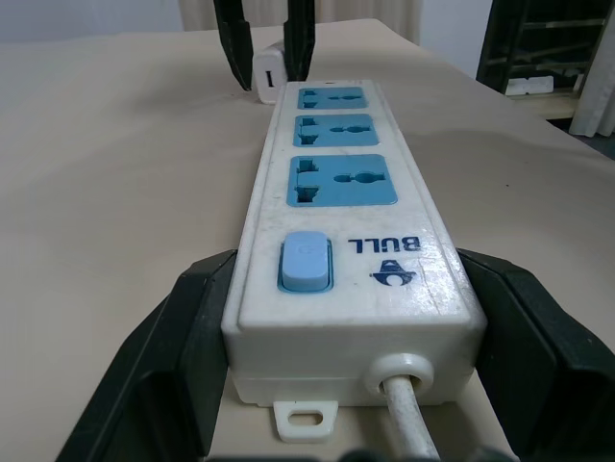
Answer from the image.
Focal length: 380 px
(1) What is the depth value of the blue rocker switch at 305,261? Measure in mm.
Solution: 85 millimeters.
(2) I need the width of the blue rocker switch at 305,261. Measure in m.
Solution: 0.012 meters.
